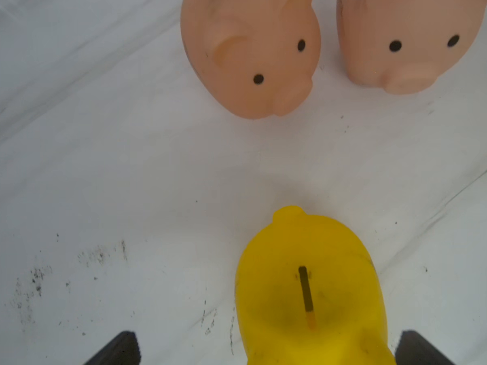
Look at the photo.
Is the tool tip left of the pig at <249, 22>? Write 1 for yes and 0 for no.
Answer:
0
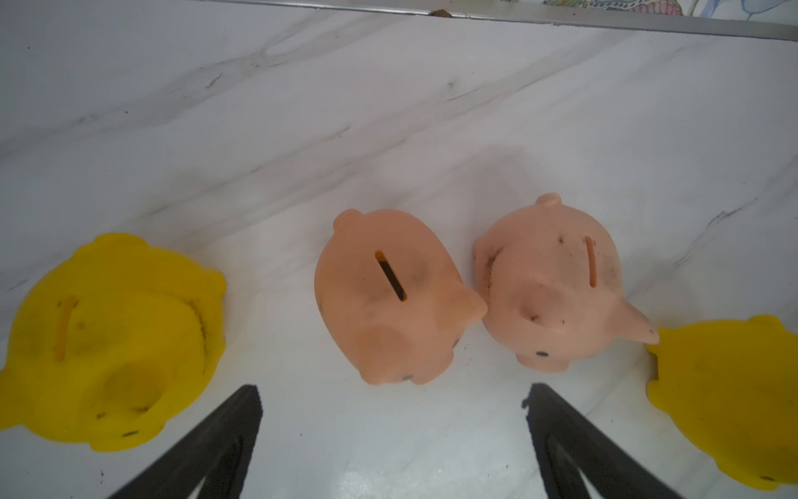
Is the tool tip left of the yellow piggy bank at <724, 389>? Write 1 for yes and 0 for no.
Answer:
1
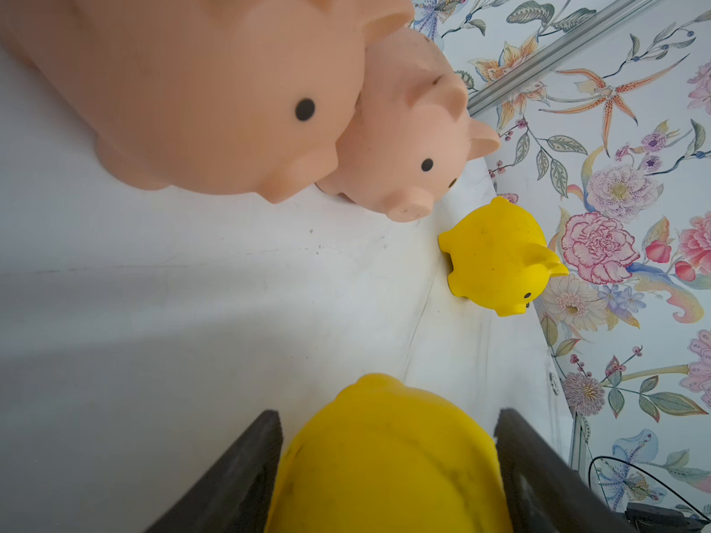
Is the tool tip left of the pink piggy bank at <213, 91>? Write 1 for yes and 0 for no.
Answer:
0
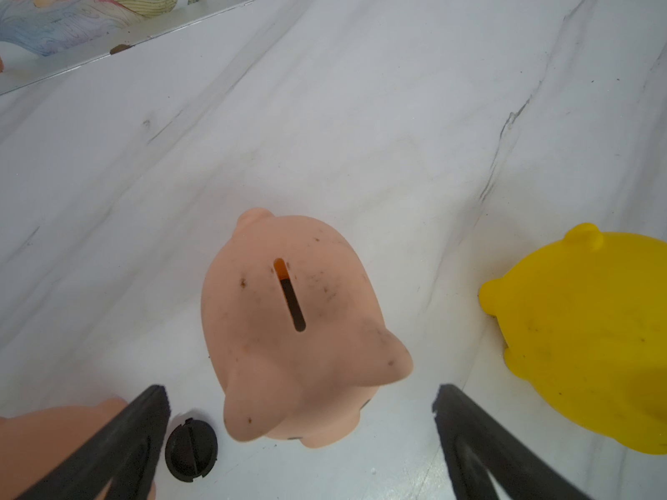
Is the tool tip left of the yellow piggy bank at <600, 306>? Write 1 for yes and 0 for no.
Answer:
1
